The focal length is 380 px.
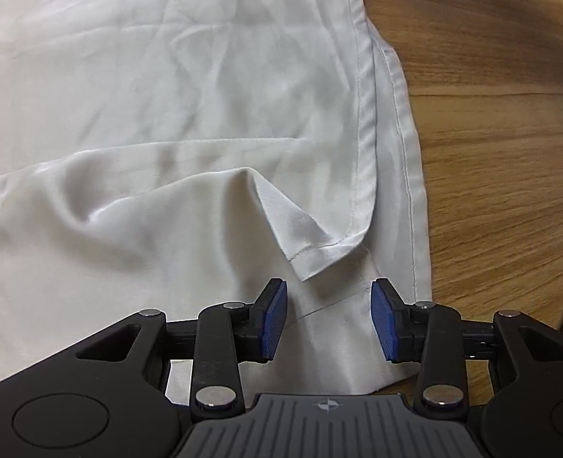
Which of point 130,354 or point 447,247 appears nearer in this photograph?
point 130,354

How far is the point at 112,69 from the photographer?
197 mm

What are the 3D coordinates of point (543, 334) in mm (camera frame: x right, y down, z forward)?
(62, 27, 75)

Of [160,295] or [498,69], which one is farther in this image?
[498,69]

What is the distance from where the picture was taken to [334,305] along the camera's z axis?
17.7cm

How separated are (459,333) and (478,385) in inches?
4.65

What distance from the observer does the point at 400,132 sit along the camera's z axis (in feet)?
0.656

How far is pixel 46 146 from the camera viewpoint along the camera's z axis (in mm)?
184

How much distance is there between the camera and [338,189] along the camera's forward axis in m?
0.190

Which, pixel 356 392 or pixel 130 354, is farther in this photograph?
pixel 356 392

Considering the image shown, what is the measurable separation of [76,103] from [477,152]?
0.237 meters

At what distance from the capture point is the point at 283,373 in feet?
0.552

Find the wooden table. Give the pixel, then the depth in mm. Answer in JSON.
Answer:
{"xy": [518, 100], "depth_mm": 217}

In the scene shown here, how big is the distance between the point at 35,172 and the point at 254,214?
0.125m

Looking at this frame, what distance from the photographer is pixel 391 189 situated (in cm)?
19.2

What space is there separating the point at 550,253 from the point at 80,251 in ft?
0.860

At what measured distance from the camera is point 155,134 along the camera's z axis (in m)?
0.190

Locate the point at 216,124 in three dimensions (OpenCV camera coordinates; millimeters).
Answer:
(-35, -53, 194)
